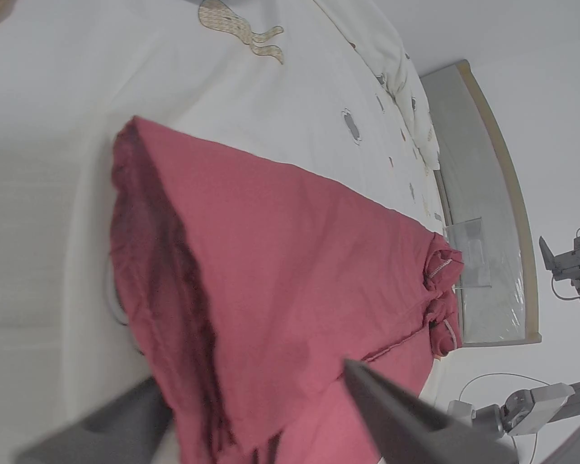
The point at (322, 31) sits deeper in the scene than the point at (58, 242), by 237 millimetres.
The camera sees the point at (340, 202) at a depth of 142 millimetres.
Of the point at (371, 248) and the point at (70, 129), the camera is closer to the point at (70, 129).
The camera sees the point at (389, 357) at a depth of 198 millimetres.
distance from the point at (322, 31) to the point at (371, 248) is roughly 325 millimetres
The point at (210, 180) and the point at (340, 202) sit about 93 millimetres from each other.
